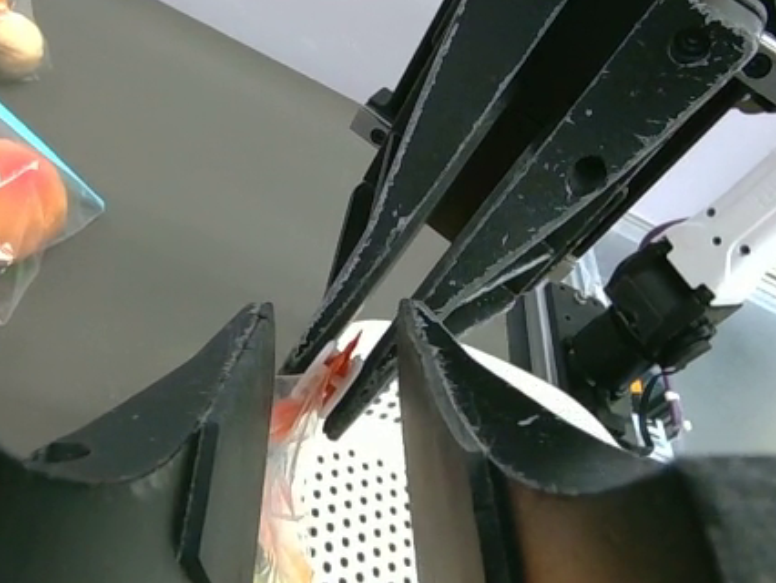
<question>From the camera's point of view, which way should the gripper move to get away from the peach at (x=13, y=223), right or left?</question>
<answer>right</answer>
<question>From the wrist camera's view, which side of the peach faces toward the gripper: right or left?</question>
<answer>right</answer>
